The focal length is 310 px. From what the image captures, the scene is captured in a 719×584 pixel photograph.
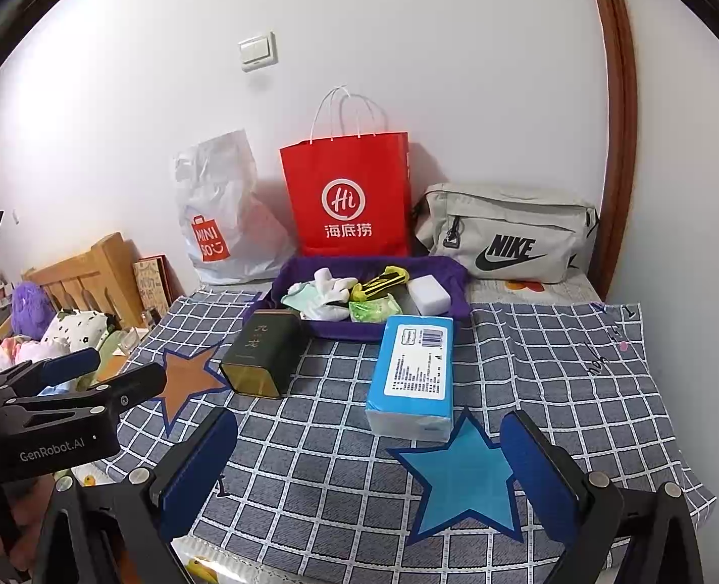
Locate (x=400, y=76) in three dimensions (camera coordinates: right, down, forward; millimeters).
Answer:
(80, -451, 530)

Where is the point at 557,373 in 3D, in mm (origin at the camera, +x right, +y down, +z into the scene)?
(270, 106, 350)

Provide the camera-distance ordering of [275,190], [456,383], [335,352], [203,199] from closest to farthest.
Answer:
1. [456,383]
2. [335,352]
3. [203,199]
4. [275,190]

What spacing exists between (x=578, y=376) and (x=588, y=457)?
0.411 ft

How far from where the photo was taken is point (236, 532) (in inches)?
8.96

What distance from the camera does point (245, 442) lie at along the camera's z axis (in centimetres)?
32.9

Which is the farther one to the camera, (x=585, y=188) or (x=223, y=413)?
(x=585, y=188)

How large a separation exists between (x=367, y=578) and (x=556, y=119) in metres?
0.822

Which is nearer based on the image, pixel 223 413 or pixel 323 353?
pixel 223 413

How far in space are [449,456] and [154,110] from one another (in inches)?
40.19

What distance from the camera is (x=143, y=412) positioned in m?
0.371

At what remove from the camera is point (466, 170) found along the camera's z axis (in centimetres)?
61.4

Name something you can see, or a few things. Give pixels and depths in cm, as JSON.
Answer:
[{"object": "blue tissue pack", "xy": [414, 372], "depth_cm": 32.8}]

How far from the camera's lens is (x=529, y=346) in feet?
1.348

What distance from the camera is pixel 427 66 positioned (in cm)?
50.6

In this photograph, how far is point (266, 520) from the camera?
0.244 meters

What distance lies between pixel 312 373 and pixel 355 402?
83 millimetres

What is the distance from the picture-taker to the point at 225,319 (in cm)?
55.7
